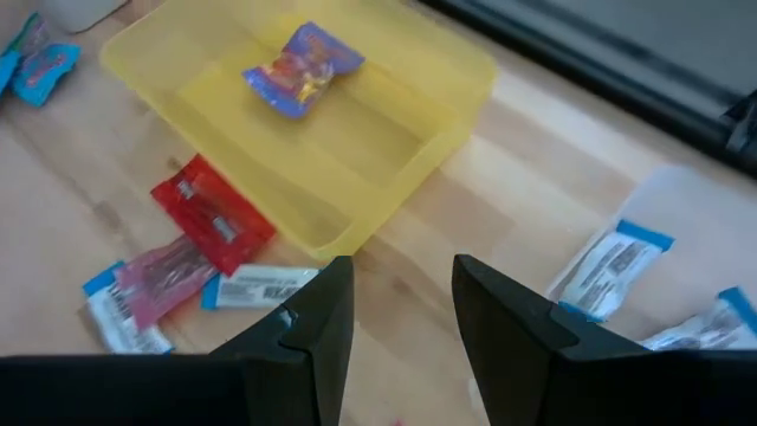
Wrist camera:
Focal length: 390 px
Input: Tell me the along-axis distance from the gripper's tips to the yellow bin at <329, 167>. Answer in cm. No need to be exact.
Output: About 21 cm
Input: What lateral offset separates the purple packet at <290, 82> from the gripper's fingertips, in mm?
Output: Left by 87 mm
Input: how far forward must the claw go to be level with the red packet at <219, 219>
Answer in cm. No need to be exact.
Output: About 17 cm
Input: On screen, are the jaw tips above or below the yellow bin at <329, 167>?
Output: Below
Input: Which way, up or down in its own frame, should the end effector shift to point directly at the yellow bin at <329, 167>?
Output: Down
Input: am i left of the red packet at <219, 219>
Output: No
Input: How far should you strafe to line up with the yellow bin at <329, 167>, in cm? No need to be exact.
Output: Left by 5 cm
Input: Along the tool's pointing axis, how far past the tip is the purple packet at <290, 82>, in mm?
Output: About 256 mm
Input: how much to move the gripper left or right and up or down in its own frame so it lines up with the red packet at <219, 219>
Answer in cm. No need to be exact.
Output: Left by 13 cm, down by 5 cm
